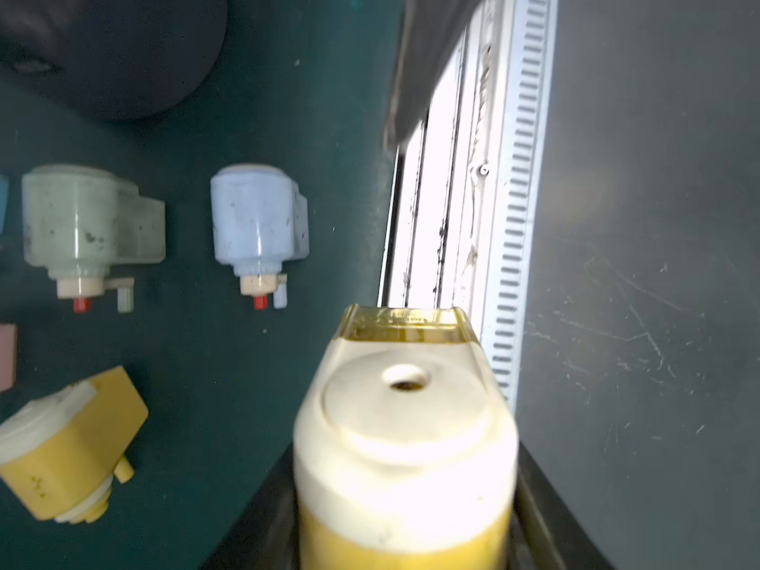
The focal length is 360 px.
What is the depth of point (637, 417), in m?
0.34
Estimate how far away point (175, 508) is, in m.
0.31
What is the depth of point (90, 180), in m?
0.24
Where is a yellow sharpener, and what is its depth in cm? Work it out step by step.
Position in the image: (60, 444)
Opposite edges: (41, 398), (111, 484)
Span in the image = √((111 - 41)² + (484 - 398)²) = 111 px
Real span ≈ 7.3 cm
Distance = focal length · real span / span in the image = 360 · 7.3 / 111 = 23.7 cm
